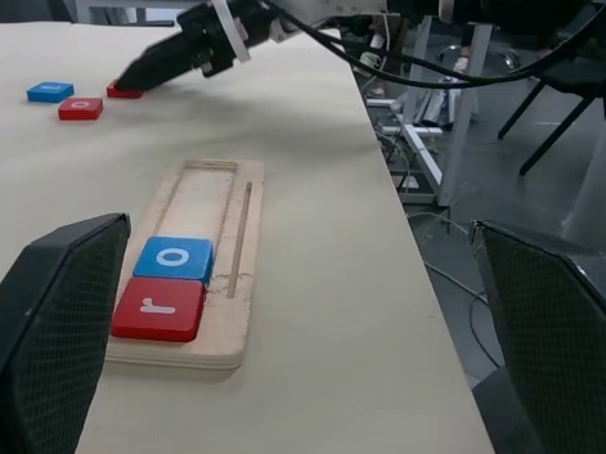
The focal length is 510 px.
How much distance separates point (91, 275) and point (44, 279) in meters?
0.014

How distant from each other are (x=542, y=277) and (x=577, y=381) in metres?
0.016

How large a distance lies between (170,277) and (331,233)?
0.094 meters

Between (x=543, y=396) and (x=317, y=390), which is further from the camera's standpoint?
(x=317, y=390)

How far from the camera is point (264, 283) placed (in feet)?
0.758

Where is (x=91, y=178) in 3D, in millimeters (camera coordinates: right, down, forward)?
(-132, -30, 306)

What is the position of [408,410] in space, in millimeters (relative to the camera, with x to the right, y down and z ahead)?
(35, 62, 177)

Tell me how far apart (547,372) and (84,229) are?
7.8 centimetres

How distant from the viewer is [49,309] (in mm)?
65

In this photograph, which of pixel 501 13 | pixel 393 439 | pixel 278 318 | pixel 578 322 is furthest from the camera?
pixel 501 13

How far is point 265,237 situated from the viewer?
26.2 cm

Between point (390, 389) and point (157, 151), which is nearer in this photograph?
point (390, 389)

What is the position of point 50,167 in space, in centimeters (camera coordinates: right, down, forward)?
(-16.4, -3.8, 31.5)

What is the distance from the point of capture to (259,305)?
0.218m

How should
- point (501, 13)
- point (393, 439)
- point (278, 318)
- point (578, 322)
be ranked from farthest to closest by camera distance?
point (501, 13), point (278, 318), point (393, 439), point (578, 322)

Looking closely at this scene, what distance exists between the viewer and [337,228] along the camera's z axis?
27.5 centimetres

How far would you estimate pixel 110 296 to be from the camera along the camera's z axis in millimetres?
91

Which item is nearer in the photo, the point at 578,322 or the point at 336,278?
the point at 578,322

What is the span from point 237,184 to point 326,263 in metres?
0.081

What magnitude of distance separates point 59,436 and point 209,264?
15.4 centimetres

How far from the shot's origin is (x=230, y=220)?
26.1 cm

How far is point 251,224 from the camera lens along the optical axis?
0.260m

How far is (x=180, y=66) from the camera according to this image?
42.6 centimetres
